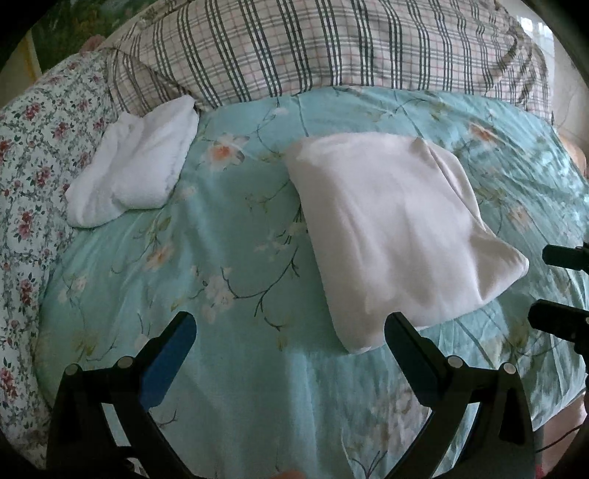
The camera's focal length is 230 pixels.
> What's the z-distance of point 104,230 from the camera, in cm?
About 35.8 centimetres from the camera.
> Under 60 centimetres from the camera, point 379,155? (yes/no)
Yes
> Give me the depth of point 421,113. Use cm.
Estimated at 38.0 centimetres.
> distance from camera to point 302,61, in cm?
Estimated at 38.9 centimetres.
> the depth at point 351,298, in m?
I'd estimate 0.169 metres.
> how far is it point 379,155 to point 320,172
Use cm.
They're about 9.7 centimetres apart.
